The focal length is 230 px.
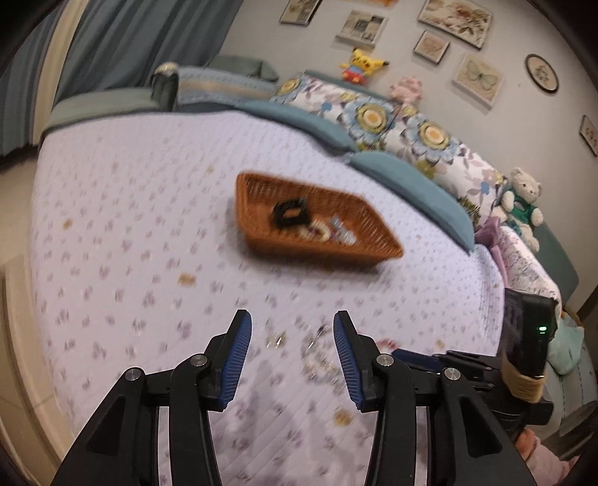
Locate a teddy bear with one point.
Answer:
(523, 202)

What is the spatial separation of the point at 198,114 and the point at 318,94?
0.651 metres

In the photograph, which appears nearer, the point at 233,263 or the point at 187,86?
the point at 233,263

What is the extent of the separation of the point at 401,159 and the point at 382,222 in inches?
28.03

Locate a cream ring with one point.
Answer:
(318,232)

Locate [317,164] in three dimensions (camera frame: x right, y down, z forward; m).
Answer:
(0.083, -0.327, 0.784)

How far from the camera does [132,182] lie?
337 mm

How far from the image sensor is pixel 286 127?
0.956m

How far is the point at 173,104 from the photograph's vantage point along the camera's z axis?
2.770 ft

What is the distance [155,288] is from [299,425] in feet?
0.671

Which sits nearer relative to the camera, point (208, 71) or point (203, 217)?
point (203, 217)

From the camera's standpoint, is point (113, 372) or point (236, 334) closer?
point (236, 334)

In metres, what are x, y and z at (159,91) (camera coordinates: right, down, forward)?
(-0.786, -0.957, 0.915)

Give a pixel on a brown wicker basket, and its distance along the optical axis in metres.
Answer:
[318, 251], 0.322 metres

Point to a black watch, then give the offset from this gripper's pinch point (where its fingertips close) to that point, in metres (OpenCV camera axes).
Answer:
[290, 215], offset (-0.007, -0.099, 0.237)

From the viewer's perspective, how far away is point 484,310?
19.16 inches

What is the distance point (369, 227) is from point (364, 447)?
0.398 meters

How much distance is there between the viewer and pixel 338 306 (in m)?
0.317

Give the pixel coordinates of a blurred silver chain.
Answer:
[318,359]

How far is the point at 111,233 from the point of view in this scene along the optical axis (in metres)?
0.242

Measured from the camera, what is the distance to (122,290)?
0.648ft

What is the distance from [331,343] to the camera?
262 millimetres
